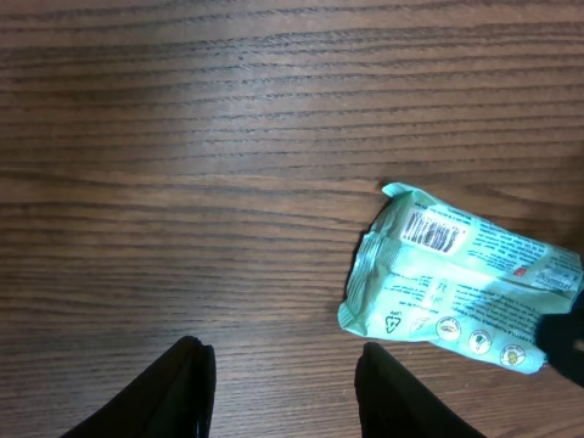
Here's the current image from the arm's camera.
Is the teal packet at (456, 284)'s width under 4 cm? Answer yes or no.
no

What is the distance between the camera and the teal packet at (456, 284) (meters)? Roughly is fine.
0.20 m

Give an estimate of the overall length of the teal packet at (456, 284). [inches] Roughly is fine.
4 in

